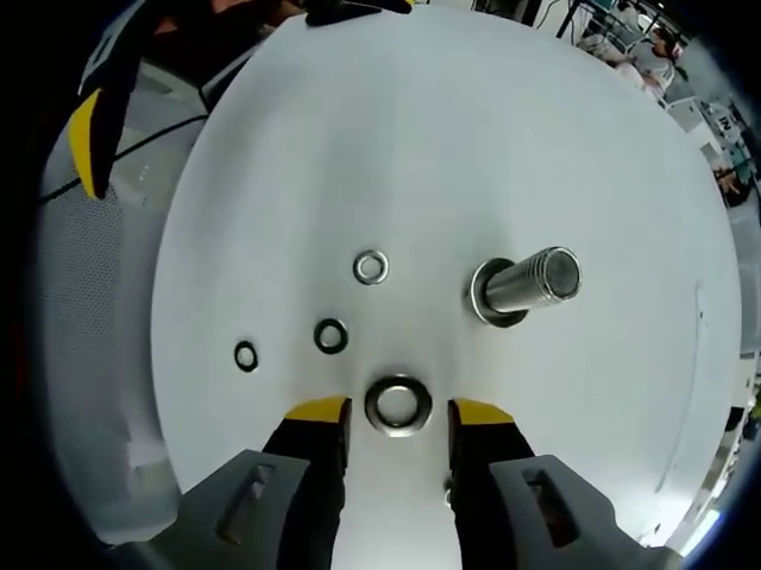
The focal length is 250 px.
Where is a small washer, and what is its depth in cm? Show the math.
Position in the image: (369, 255)
Endpoints: (353, 267), (388, 267)
Apparent size = 388 - 353 = 35 px
Real size ~ 1.9 cm
Distance = focal length * real size / apparent size = 250 * 1.9 / 35 = 13.6 cm
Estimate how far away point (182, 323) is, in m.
0.134
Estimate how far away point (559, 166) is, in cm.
14.2
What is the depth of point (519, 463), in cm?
5.1
